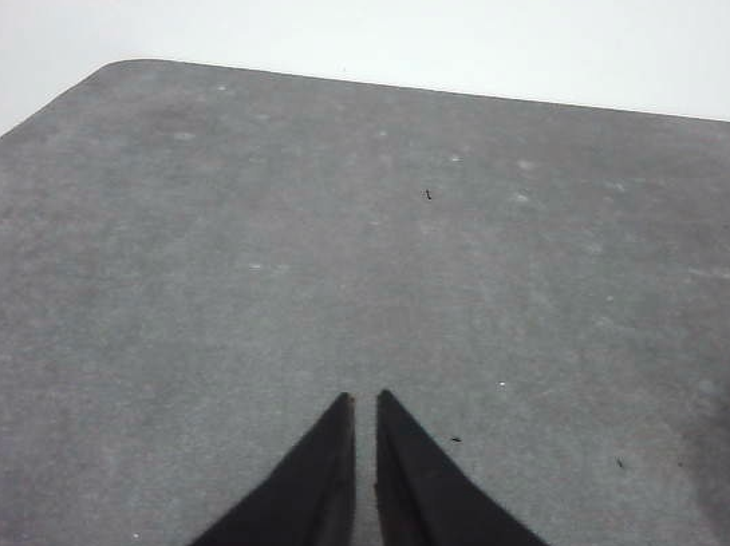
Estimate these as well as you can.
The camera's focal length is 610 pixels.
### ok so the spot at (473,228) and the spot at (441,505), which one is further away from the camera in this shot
The spot at (473,228).

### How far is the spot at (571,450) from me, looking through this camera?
10.7 in.

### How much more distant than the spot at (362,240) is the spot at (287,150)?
4.4 in.

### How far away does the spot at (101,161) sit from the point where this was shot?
18.3 in.

